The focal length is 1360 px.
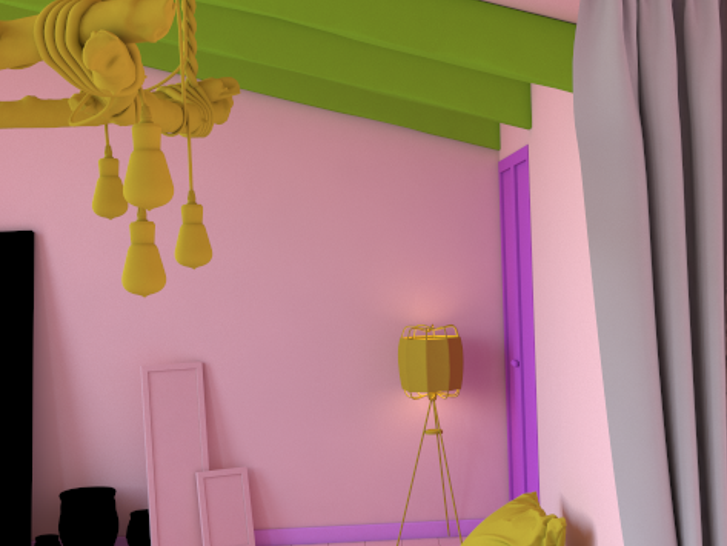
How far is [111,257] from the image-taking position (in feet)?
30.8

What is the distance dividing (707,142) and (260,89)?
6.11 m

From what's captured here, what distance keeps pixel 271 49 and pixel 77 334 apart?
2886 mm

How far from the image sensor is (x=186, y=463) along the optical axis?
9.27m

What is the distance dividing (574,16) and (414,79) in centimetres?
205

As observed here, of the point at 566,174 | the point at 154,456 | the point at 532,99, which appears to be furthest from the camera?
the point at 154,456

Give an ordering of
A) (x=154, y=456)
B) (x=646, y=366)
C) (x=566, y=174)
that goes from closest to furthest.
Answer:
(x=646, y=366)
(x=566, y=174)
(x=154, y=456)

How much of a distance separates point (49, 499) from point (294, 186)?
2.67 meters

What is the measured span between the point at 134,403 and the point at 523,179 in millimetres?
3164

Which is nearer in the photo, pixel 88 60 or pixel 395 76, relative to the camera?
pixel 88 60

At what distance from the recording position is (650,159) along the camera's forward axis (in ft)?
11.4

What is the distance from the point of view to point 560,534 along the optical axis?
586cm

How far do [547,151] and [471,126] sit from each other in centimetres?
237

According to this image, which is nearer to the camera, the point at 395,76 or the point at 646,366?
the point at 646,366

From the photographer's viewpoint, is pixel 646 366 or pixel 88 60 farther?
pixel 646 366

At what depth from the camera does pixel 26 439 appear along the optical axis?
359 inches

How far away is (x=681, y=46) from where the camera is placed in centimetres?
350

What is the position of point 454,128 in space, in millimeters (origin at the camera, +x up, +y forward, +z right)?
(984, 9239, 618)

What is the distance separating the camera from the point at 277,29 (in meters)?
7.50

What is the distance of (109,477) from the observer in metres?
9.43

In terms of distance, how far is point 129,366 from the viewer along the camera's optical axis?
30.9 ft

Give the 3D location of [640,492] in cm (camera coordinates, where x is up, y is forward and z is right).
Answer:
(-57, 350, 72)

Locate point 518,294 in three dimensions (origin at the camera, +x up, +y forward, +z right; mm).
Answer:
(-134, 8475, 971)
